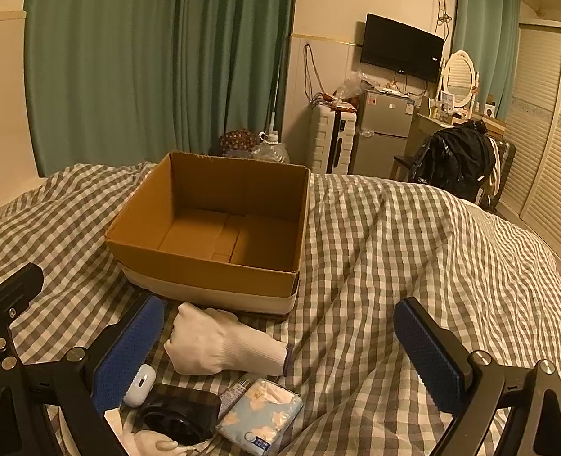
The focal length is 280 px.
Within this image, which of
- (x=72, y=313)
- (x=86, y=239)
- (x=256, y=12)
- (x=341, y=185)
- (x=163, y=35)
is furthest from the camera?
(x=256, y=12)

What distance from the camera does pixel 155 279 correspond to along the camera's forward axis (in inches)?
11.58

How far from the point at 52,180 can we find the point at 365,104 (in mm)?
1867

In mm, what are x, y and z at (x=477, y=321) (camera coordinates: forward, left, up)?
(235, -215, -105)

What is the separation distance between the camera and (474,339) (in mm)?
215

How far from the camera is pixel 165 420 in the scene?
18.8 cm

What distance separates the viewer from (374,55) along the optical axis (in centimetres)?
181.7

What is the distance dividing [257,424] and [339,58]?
2.325 meters

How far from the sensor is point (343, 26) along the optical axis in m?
1.742

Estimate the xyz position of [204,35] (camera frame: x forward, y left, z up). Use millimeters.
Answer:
(1776, 618, 1546)

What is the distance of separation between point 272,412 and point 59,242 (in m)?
0.328

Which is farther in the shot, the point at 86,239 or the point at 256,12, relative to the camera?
the point at 256,12

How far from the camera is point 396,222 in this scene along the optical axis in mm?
403

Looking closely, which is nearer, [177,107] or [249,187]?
[249,187]

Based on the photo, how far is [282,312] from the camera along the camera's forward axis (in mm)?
319

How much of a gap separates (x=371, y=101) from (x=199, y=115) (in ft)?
4.582

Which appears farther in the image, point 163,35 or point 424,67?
point 424,67

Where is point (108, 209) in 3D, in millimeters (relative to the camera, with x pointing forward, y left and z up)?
(382, 276, 27)

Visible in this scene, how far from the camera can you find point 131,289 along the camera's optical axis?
1.116ft

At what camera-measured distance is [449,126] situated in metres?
1.742

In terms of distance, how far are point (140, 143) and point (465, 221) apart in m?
1.716

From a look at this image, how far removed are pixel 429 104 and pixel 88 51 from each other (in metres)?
2.354

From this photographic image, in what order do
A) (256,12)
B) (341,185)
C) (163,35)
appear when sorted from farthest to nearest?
1. (256,12)
2. (163,35)
3. (341,185)
